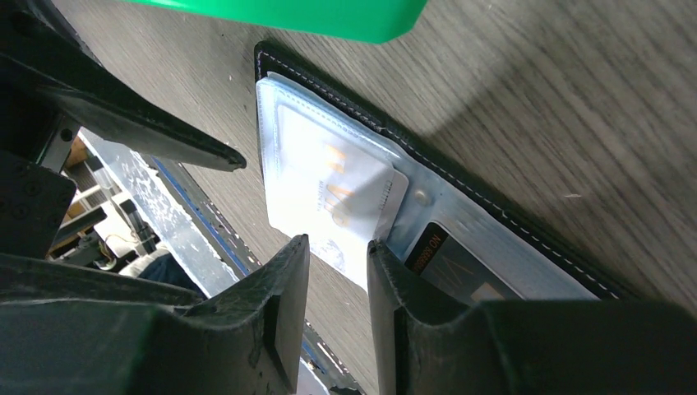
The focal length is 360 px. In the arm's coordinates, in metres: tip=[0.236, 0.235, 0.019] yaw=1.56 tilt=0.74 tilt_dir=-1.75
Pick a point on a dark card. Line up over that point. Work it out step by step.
Dark card: at (441, 261)
Spot straight below the gripper: (348, 235)
Gap right in the picture ≈ 0.044 m
Gap up in the picture ≈ 0.025 m (measured in the arm's xy plane; from this camera angle, the point appears below the landing spot)
Picture right, in the arm's axes = (cos(yaw), sin(yaw)) = (cos(1.56), sin(1.56)) = (0.011, 1.000)
Picture up, in the arm's axes = (-sin(yaw), cos(yaw)) = (-1.000, 0.011)
Move = gap right × picture right + gap up × picture up = 0.044 × (0.011, 1.000) + 0.025 × (-1.000, 0.011) = (-0.025, 0.044) m
New position = tip + move = (0.236, 0.235) + (-0.025, 0.044) = (0.211, 0.279) m
Length of the move = √((-0.025)² + 0.044²) = 0.051 m
Lined up before moving (within 0.02 m)? 0.051 ≥ 0.02, so no
